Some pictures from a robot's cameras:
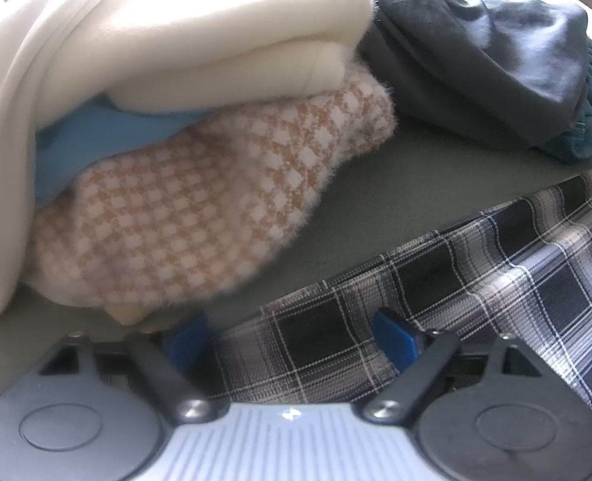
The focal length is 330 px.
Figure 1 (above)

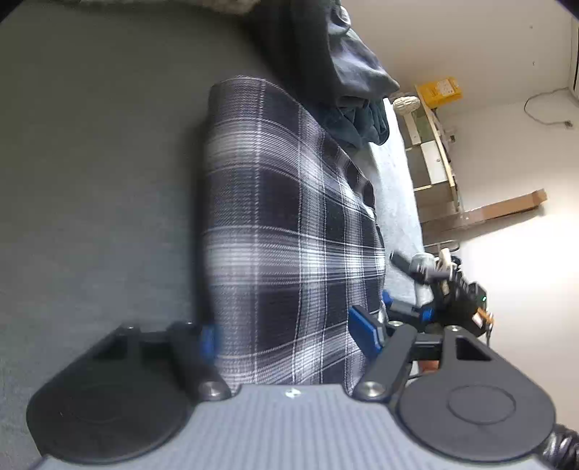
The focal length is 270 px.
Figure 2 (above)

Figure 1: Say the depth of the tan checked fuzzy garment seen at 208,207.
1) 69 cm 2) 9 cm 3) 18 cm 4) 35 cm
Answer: 3) 18 cm
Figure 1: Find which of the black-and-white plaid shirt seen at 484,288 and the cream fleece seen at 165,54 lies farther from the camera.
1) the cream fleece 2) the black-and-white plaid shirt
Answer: 2) the black-and-white plaid shirt
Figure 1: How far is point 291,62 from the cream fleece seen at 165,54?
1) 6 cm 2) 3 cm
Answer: 1) 6 cm
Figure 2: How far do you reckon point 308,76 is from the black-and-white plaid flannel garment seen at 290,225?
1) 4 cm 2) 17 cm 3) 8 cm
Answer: 2) 17 cm
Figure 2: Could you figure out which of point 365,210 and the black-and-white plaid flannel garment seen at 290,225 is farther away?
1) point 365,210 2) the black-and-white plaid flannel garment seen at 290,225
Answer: 1) point 365,210
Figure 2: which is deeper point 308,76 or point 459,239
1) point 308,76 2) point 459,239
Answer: 2) point 459,239
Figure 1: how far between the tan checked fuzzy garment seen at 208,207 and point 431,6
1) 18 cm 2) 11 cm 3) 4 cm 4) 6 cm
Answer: 1) 18 cm
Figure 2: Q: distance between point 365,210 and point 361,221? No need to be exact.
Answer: 2 cm
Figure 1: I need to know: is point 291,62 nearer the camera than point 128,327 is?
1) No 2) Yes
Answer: 2) Yes
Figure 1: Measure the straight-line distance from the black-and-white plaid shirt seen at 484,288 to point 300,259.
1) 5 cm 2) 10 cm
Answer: 2) 10 cm
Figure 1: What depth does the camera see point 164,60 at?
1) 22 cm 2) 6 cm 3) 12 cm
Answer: 3) 12 cm
